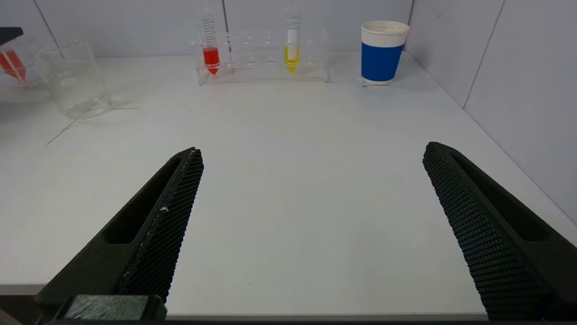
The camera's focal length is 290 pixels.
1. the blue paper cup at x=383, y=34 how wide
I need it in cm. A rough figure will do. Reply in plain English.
About 6 cm.
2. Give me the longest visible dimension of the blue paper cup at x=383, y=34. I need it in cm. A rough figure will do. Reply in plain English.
11 cm.
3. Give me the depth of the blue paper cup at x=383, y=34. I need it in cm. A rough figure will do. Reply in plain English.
45 cm from the camera.
